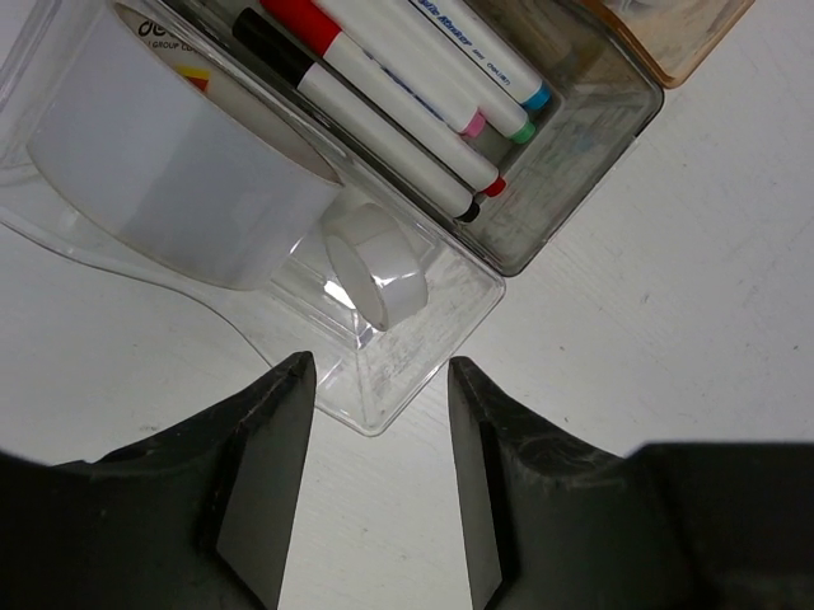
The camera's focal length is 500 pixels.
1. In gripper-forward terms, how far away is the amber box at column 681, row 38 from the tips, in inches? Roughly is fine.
3 in
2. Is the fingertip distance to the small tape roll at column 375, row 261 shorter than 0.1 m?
yep
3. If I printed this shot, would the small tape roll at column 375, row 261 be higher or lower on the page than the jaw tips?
higher
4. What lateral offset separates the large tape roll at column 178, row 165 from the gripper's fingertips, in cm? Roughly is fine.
left by 5 cm
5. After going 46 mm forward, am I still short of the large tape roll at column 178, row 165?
nope
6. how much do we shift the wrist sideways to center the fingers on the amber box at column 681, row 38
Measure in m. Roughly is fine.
right by 0.10 m
